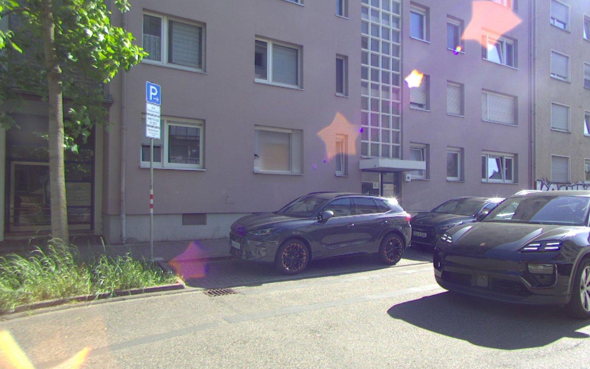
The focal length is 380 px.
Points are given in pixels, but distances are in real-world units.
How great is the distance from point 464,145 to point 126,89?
14201 millimetres

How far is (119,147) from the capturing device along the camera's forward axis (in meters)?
9.89

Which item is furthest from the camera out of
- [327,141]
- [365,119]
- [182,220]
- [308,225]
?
[365,119]

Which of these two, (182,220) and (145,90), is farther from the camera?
(182,220)

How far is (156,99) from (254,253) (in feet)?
13.1

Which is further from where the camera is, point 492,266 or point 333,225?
point 333,225

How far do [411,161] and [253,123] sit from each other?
604 centimetres

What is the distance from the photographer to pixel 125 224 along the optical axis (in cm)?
1008

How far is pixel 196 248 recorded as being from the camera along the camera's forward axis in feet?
30.8

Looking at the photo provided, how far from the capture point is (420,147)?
17.0 metres

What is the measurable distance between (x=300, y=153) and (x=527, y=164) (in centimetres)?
1367

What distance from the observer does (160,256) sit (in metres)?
8.35

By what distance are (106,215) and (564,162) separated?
23.7 m

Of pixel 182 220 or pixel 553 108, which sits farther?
pixel 553 108

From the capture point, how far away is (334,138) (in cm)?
1417

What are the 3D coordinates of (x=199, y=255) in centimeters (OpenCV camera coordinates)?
(-216, 155, 863)

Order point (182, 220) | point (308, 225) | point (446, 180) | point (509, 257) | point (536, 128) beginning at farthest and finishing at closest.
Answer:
point (536, 128), point (446, 180), point (182, 220), point (308, 225), point (509, 257)

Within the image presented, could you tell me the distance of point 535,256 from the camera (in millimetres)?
5065

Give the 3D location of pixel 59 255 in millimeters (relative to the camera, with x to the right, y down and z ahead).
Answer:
(-3850, 1120, 6152)

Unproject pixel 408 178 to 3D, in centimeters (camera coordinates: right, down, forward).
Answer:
(458, -22, 1561)

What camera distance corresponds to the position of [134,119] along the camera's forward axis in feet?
33.5

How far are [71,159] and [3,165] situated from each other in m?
1.74

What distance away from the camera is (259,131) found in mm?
12428
